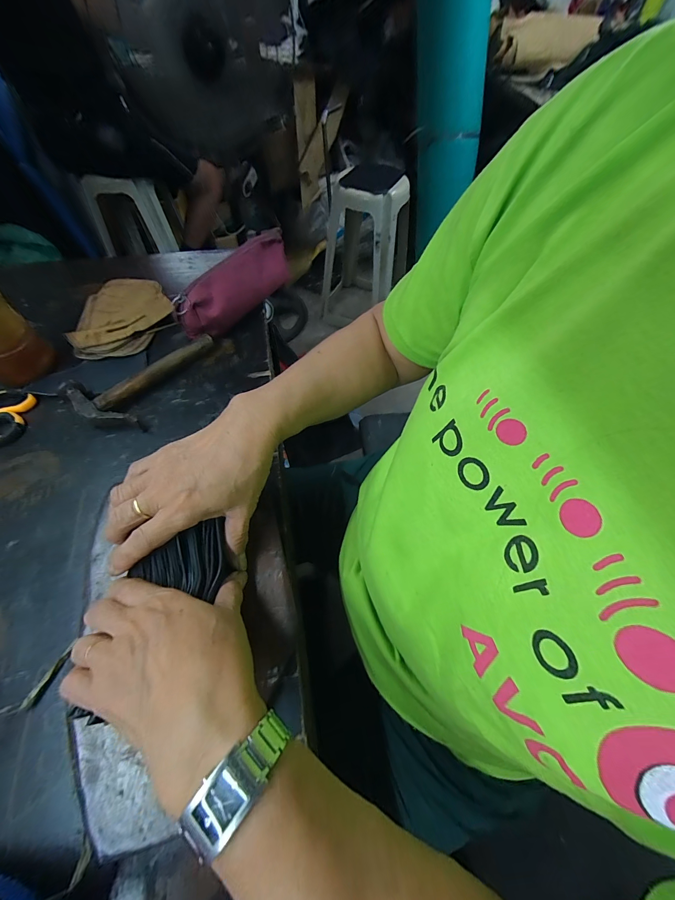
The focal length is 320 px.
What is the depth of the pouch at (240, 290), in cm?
49.5
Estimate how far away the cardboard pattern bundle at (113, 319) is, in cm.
49.6
